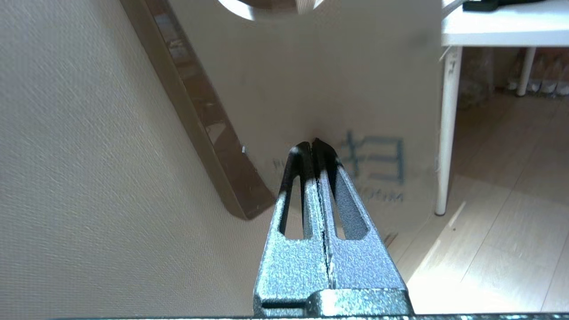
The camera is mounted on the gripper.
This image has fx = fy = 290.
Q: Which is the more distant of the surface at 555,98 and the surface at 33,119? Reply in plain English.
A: Checking the surface at 555,98 against the surface at 33,119, the farther from the camera turns out to be the surface at 555,98.
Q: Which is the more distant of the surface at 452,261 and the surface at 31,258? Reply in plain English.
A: Checking the surface at 452,261 against the surface at 31,258, the farther from the camera turns out to be the surface at 452,261.
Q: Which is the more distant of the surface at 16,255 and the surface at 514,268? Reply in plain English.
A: Checking the surface at 16,255 against the surface at 514,268, the farther from the camera turns out to be the surface at 514,268.
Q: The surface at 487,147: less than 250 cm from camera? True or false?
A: true
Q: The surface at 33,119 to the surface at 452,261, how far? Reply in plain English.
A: The Euclidean distance from the surface at 33,119 to the surface at 452,261 measures 118.4 cm.
